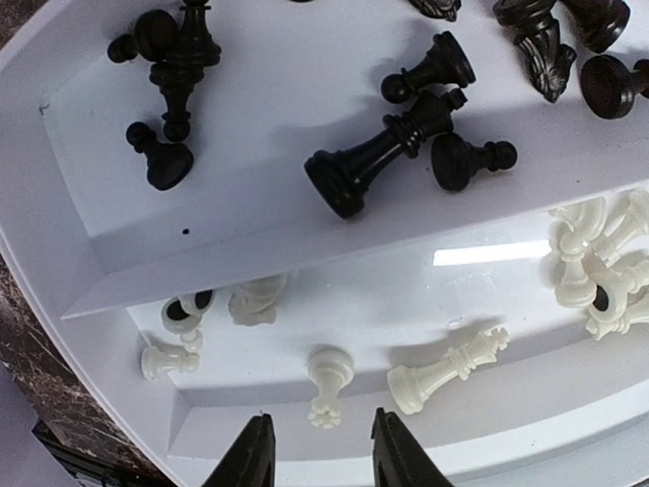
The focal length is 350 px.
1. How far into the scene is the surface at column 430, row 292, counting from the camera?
11.1 centimetres
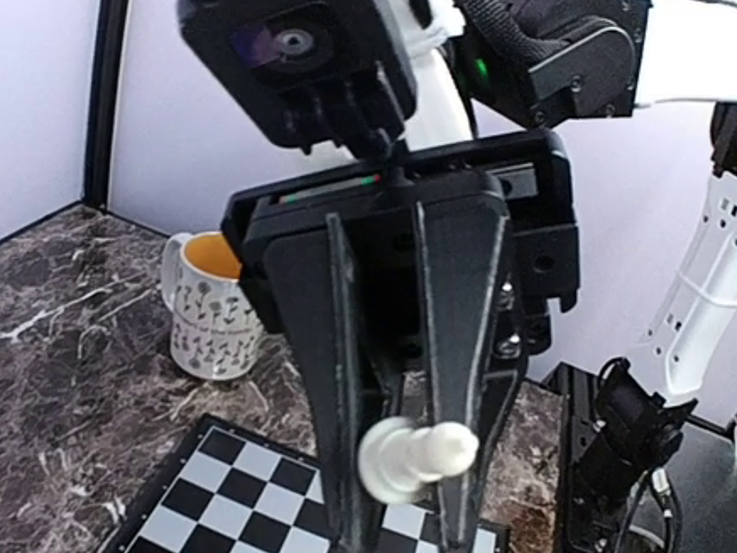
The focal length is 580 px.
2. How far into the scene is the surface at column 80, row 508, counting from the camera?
37.1 centimetres
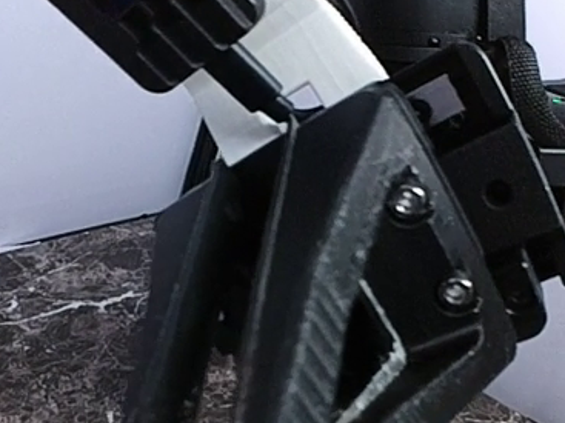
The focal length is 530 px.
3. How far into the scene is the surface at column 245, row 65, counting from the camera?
11.8 centimetres
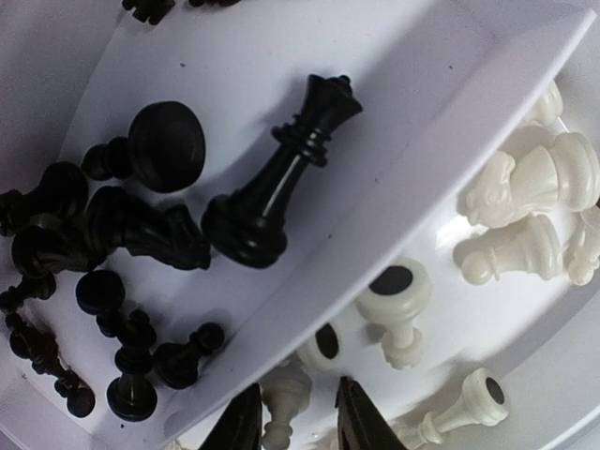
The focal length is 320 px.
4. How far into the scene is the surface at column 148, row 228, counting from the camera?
7.2 centimetres
